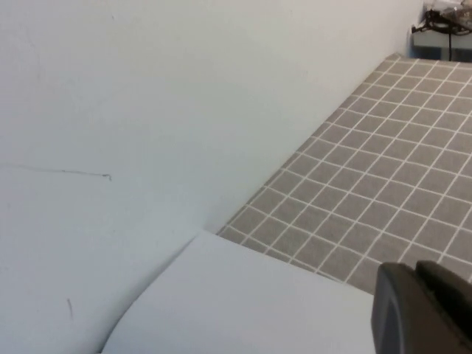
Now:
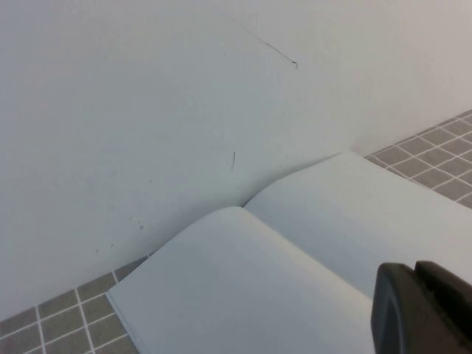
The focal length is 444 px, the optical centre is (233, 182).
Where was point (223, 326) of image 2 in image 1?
out of view
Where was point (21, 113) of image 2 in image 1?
out of view
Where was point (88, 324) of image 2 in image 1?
out of view
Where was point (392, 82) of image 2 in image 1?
[226, 154]
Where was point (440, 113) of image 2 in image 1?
[282, 159]
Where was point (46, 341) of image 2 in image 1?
out of view
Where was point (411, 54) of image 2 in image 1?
[236, 122]
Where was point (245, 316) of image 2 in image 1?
out of view
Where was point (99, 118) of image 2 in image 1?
out of view
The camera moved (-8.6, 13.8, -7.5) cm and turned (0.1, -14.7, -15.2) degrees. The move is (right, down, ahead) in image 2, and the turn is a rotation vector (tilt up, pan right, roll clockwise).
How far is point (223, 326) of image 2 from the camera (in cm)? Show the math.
In image 1: out of view, so can't triangulate
Depth: about 49.1 cm
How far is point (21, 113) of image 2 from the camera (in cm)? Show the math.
In image 1: out of view, so can't triangulate
Depth: about 45.7 cm
